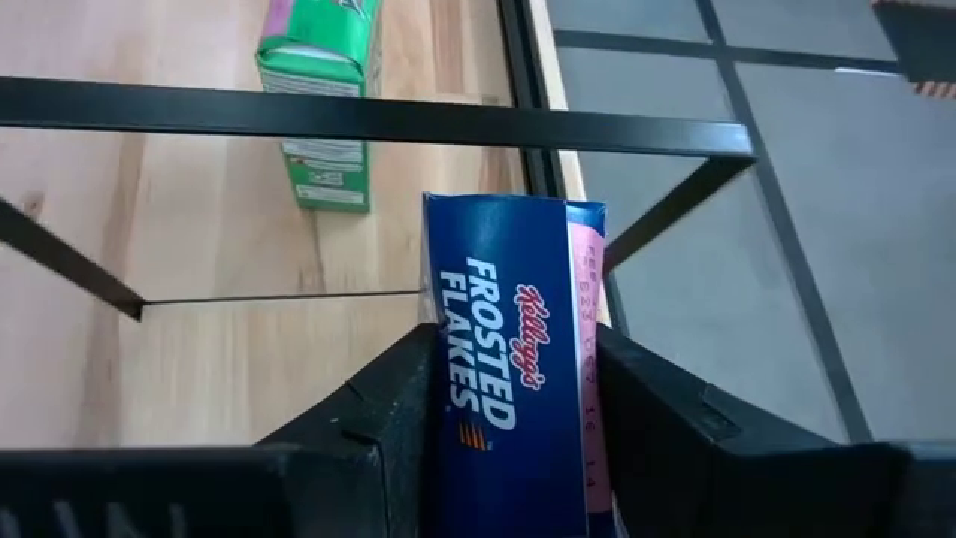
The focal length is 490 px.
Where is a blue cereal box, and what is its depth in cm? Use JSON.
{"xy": [516, 245], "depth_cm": 9.5}
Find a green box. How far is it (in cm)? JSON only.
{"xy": [320, 51], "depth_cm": 18.0}
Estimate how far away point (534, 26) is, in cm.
36.0
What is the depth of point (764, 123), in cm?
165.3
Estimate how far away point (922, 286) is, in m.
1.533
